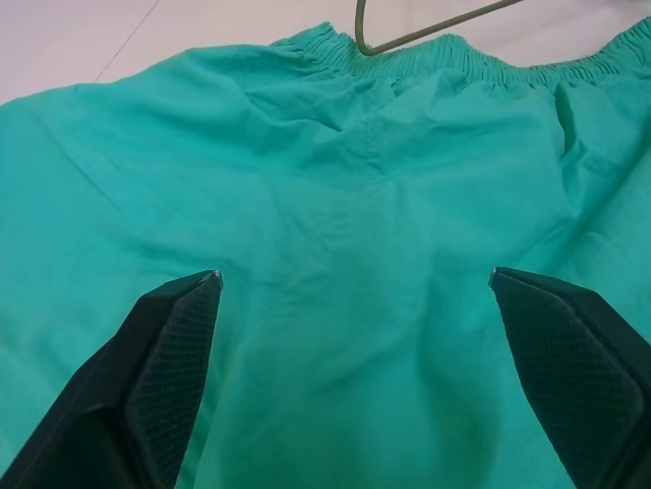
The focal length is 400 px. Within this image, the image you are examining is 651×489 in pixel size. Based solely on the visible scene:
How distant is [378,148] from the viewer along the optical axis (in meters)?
0.195

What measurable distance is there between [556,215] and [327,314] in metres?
0.103

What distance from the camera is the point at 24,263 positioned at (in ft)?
0.620

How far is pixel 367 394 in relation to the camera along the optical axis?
13.8 cm

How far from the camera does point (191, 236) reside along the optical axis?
0.188 meters

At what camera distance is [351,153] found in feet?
0.659

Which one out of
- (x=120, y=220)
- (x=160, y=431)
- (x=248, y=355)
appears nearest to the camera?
(x=160, y=431)

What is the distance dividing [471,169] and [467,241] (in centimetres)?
3.7

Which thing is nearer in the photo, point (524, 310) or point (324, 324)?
point (524, 310)

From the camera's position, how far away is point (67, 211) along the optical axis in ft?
0.655

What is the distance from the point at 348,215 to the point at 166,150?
0.358 ft

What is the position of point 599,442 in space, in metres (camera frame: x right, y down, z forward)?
(0.045, 0.032, 0.065)

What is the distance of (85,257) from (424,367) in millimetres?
160

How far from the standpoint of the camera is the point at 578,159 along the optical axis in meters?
0.179

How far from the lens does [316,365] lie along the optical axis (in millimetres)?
143

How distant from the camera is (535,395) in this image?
8.4cm

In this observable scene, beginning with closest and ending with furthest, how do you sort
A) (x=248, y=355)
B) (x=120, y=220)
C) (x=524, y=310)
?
(x=524, y=310), (x=248, y=355), (x=120, y=220)

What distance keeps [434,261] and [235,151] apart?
120 mm

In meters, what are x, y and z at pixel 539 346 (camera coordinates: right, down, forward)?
(0.044, 0.020, 0.083)

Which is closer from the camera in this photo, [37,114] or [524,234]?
[524,234]

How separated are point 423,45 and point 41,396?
0.256m

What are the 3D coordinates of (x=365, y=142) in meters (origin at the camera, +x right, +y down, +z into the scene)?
(0.020, -0.052, 0.199)
